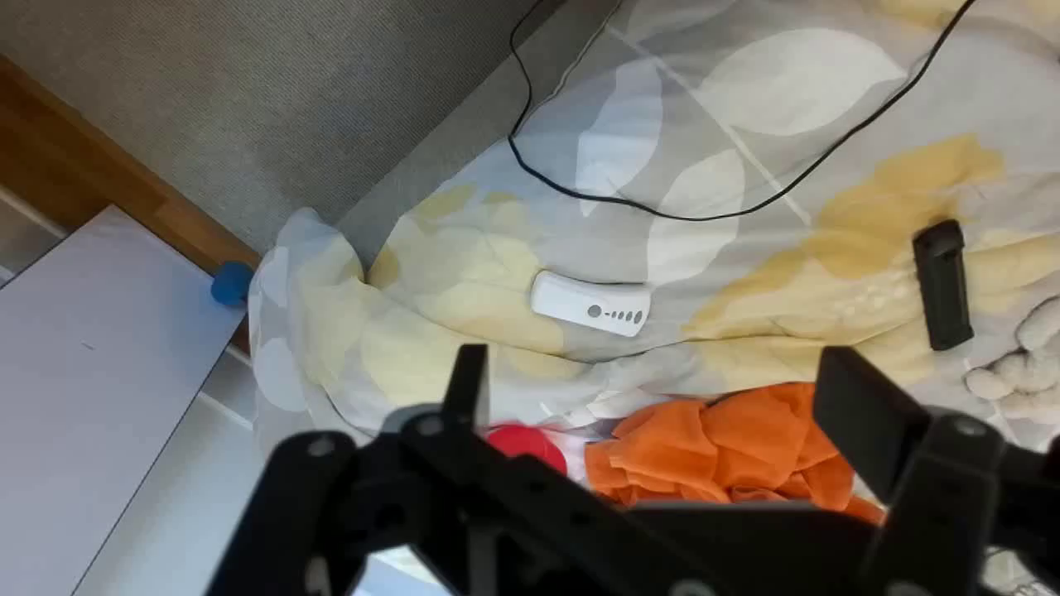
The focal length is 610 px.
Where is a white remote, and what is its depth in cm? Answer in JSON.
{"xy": [609, 307], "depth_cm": 66.3}
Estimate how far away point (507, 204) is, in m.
0.639
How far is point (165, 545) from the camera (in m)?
1.022
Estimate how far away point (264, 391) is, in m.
0.822
